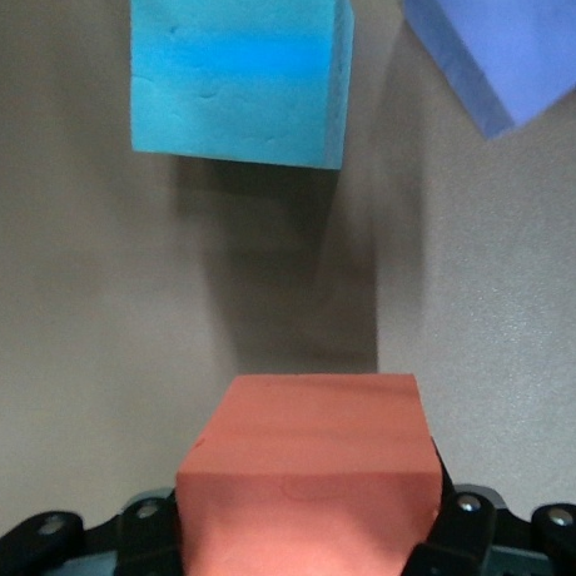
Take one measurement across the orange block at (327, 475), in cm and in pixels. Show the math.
Actual size ≈ 5.8 cm
Edge pixels: (178, 475), (440, 475)
Size in pixels = 440 - 178 = 262 px
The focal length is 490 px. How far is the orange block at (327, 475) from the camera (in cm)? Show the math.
Distance = focal length · actual size / size in pixels = 490 · 5.8 / 262 = 10.8 cm
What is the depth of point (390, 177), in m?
0.20
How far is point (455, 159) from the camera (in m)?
0.20
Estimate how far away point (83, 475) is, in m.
0.24
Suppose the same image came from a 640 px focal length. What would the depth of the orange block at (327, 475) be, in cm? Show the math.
Distance = focal length · actual size / size in pixels = 640 · 5.8 / 262 = 14.2 cm
